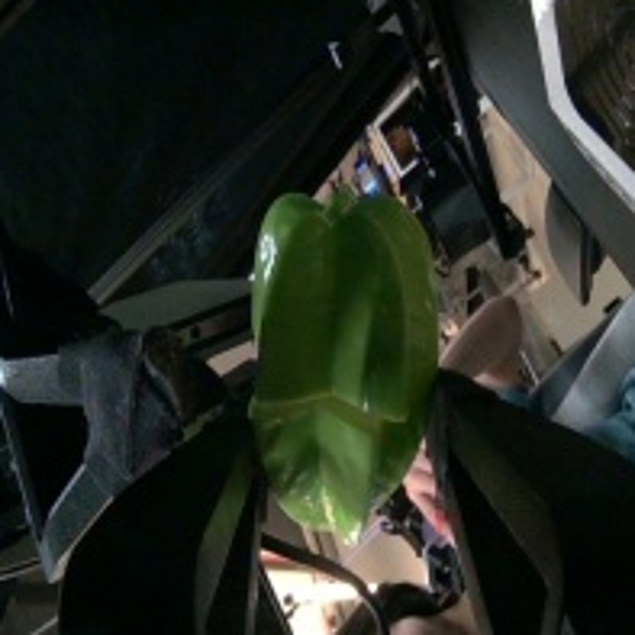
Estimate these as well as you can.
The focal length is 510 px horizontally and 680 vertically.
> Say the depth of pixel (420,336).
Around 10.8cm.
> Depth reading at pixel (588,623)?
About 7.0cm from the camera.
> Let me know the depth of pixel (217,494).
Its depth is about 8.4cm.
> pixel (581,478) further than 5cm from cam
Yes
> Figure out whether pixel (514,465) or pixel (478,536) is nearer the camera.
Pixel (514,465), it seems.
